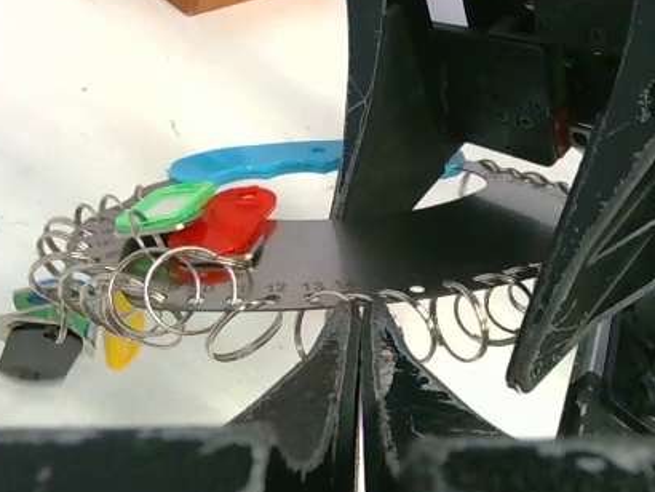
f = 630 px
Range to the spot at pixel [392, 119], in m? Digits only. 0.203
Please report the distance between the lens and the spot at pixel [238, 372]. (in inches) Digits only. 12.1
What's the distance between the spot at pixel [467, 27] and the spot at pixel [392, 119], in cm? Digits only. 3.8
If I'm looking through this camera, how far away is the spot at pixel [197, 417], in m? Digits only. 0.284
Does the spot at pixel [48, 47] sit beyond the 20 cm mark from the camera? Yes
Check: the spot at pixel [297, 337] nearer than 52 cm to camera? Yes
